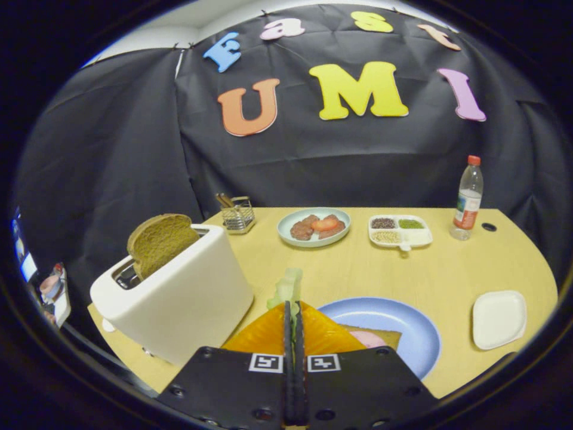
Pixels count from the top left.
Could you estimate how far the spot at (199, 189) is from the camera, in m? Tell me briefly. In camera coordinates, the spot at (199, 189) has a depth of 0.958 m.
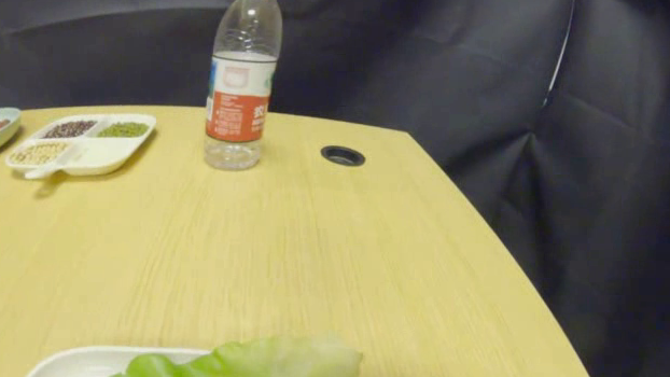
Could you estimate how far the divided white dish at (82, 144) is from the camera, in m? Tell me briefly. In camera coordinates, the divided white dish at (82, 144) has a depth of 0.324 m.
